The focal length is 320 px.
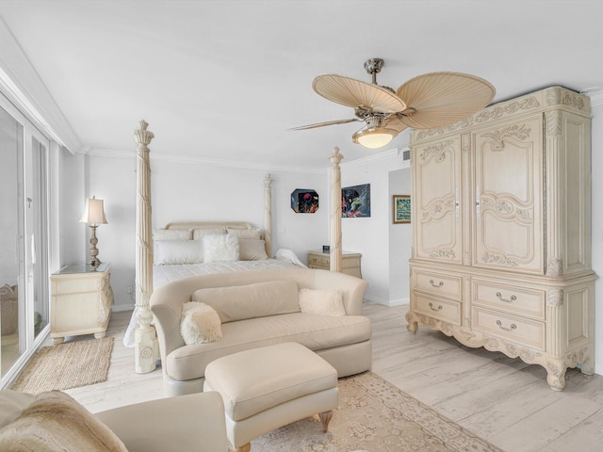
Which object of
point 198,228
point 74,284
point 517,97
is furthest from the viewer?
point 198,228

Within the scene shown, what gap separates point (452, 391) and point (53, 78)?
12.2 feet

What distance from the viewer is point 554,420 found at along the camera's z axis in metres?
2.04

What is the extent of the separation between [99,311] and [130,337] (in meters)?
0.88

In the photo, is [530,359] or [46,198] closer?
[530,359]

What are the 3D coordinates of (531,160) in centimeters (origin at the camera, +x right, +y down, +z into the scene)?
(184, -52, 257)

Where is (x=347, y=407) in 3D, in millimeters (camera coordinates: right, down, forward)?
(311, 1236, 2191)

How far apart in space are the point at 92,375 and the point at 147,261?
1.03 metres

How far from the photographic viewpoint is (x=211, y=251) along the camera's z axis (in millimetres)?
4367

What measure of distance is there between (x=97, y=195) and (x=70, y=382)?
2749 mm

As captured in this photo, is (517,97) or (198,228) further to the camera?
(198,228)

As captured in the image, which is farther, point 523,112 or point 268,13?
point 523,112

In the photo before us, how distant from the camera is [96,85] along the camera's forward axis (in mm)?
2447

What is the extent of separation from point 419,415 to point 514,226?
171 cm

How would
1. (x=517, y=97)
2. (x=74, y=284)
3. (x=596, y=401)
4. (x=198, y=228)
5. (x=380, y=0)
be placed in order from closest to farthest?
(x=380, y=0) → (x=596, y=401) → (x=517, y=97) → (x=74, y=284) → (x=198, y=228)

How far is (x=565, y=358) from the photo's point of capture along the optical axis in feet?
7.94

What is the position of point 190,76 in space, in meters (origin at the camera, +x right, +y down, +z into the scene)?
(-0.80, -1.08, 2.33)

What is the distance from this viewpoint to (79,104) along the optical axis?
2.83 m

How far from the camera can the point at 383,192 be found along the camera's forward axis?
16.0ft

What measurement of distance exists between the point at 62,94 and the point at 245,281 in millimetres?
2180

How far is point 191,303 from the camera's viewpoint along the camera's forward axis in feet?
8.33

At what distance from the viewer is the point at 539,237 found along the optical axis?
2525 mm

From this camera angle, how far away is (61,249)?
160 inches
